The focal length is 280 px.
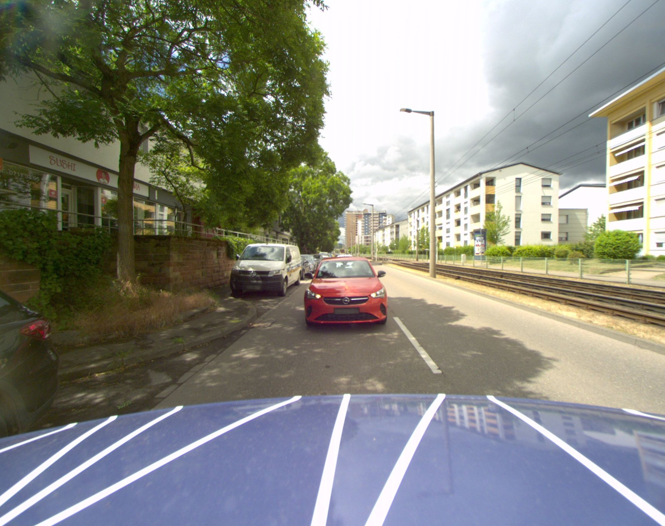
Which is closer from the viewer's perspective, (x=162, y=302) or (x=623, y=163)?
(x=162, y=302)

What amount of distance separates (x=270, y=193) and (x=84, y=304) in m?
4.34

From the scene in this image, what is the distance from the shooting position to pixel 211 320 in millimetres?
6659

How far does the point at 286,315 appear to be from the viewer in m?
7.70

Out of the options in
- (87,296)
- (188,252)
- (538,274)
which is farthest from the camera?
(538,274)

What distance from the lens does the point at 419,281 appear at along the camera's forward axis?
48.8ft

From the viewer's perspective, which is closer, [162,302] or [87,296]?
[87,296]

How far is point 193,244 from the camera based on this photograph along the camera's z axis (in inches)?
360

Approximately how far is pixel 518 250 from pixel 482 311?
26.3 metres

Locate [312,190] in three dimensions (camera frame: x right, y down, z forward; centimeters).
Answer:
(-202, -774, 2992)

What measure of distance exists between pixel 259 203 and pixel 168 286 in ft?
11.4

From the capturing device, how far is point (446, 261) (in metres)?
34.2

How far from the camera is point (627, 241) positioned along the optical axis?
19333 millimetres

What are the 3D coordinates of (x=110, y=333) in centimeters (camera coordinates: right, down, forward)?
(-361, 114, 483)

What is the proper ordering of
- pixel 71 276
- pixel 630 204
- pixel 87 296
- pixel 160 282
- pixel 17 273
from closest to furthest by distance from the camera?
pixel 17 273, pixel 87 296, pixel 71 276, pixel 160 282, pixel 630 204

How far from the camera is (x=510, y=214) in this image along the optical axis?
134 feet

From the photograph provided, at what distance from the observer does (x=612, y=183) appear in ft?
81.5

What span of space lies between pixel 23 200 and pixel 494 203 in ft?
157

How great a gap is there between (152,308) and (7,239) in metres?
2.48

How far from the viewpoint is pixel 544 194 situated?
40.7 m

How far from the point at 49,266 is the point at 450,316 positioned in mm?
8016

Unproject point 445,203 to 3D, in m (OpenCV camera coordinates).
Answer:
(23.34, -12.15, 55.68)

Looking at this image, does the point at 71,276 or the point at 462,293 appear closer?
the point at 71,276
